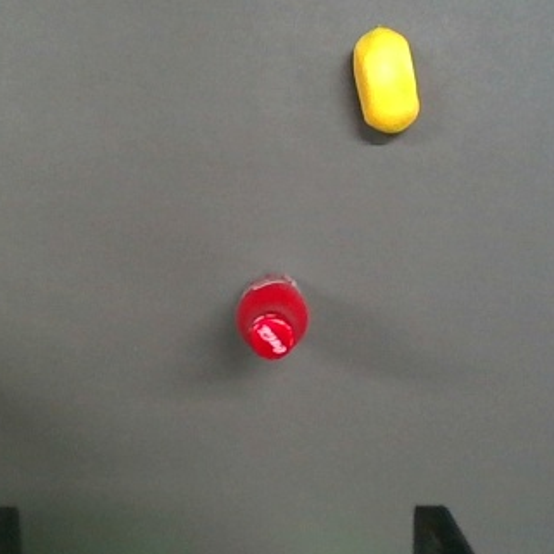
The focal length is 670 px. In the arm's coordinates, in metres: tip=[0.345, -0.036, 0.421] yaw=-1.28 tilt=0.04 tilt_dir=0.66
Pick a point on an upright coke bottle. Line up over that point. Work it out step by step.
Upright coke bottle: pixel (271, 318)
Where the gripper would land: (244, 338)
Gap right in the picture ≈ 0.017 m
Gap up in the picture ≈ 0.013 m
Picture right, in the arm's axes = (cos(yaw), sin(yaw)) = (cos(-1.28), sin(-1.28)) = (0.287, -0.958)
Picture up, in the arm's axes = (-sin(yaw), cos(yaw)) = (0.958, 0.287)
Move = gap right × picture right + gap up × picture up = 0.017 × (0.287, -0.958) + 0.013 × (0.958, 0.287) = (0.017, -0.013) m
Target = tip + move = (0.345, -0.036) + (0.017, -0.013) = (0.362, -0.049) m
Length of the move = √(0.017² + (-0.013)²) = 0.021 m
Lined up already (within 0.02 m)? 0.021 ≥ 0.02, so no
